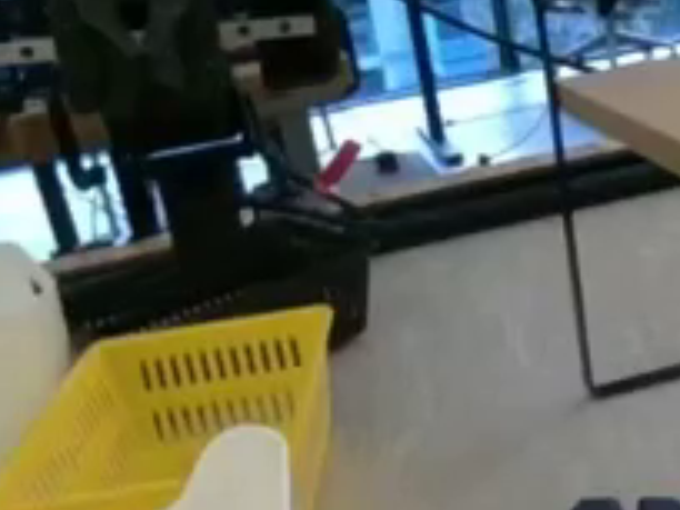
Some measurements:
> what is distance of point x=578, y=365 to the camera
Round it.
0.54 m
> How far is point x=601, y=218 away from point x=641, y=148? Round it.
0.41 m
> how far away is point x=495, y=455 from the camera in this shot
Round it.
0.48 m
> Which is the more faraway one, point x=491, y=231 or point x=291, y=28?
point x=491, y=231
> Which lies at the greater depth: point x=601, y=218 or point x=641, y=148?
point x=601, y=218
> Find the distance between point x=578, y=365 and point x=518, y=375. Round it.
0.03 m
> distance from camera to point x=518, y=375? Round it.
0.55 m
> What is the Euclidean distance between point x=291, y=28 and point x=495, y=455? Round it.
0.24 m
